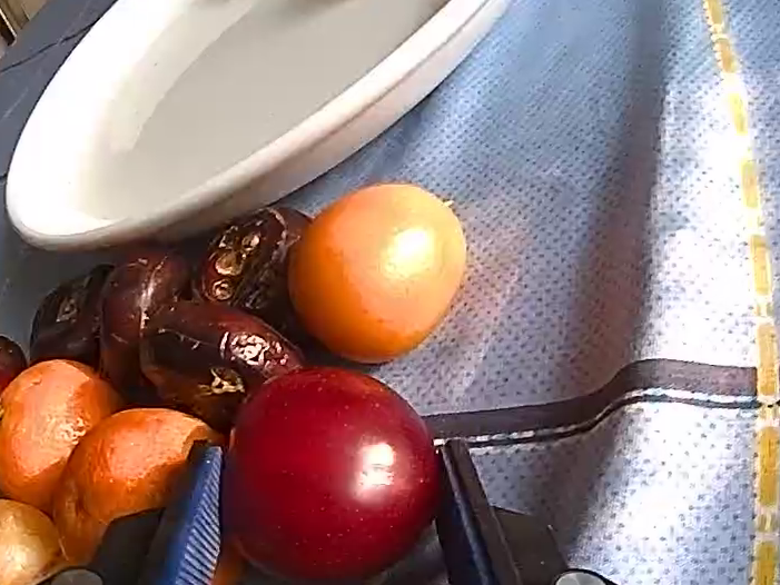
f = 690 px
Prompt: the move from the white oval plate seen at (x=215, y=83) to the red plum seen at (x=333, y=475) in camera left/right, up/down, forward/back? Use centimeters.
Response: 5.0 right; 11.7 down; 17.4 back

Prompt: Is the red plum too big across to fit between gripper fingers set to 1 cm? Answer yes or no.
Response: Yes.

